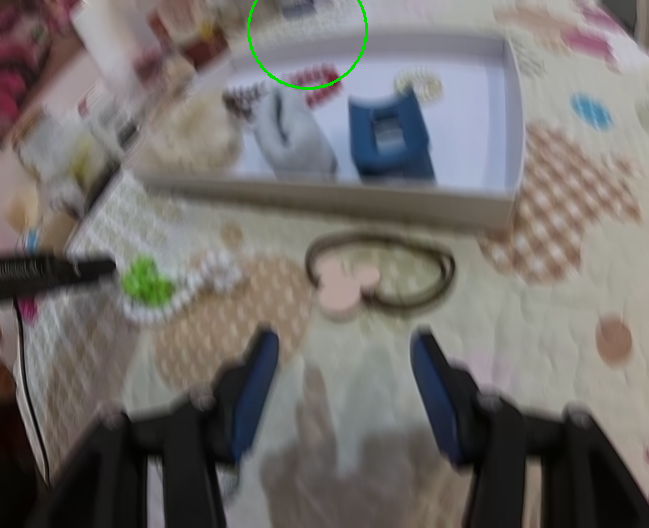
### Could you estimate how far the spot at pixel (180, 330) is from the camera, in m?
0.197

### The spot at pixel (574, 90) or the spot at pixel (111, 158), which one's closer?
spot at pixel (574, 90)

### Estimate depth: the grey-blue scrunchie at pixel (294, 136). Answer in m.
0.183

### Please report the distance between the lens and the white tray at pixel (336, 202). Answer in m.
0.188

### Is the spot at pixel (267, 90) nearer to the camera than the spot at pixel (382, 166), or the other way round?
spot at pixel (382, 166)

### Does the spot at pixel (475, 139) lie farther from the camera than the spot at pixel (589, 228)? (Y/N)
Y

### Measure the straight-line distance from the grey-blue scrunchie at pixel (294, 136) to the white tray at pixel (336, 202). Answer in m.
0.048

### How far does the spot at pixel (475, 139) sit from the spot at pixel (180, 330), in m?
0.240

